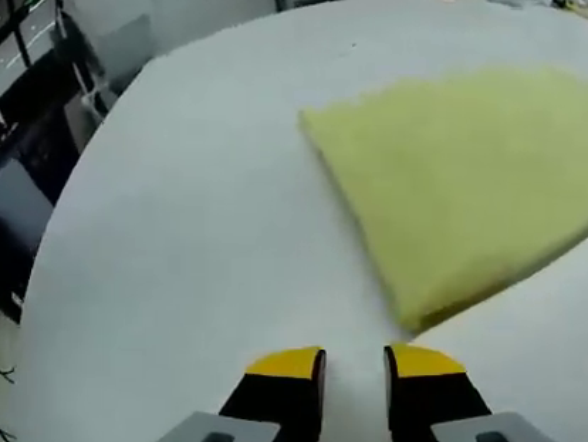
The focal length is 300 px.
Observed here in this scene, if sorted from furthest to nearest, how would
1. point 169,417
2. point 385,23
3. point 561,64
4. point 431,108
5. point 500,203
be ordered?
point 385,23, point 561,64, point 431,108, point 500,203, point 169,417

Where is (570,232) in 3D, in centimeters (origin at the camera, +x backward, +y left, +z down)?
(-12.4, -16.3, 0.8)

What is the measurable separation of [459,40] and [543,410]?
0.503 meters

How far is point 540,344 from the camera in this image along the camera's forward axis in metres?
0.098

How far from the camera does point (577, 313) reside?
0.097m

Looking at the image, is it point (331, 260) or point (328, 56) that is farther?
point (328, 56)

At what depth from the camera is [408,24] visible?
461 mm

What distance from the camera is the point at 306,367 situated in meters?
0.093

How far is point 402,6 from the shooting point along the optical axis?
61.3 centimetres

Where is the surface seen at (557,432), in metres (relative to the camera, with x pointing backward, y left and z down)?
(-0.068, -0.107, 0.097)

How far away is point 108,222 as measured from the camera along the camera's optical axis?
0.828 feet

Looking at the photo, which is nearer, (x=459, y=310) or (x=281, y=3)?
(x=459, y=310)

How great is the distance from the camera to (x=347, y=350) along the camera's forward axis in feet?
0.427

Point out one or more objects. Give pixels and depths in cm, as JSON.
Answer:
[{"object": "folded pale yellow garment", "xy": [487, 178], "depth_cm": 16.7}, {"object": "white table", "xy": [182, 228], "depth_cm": 21.6}]

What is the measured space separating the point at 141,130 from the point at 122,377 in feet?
1.112

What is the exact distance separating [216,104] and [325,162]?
212mm

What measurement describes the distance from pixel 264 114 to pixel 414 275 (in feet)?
0.760

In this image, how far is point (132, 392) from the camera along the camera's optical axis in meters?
0.139
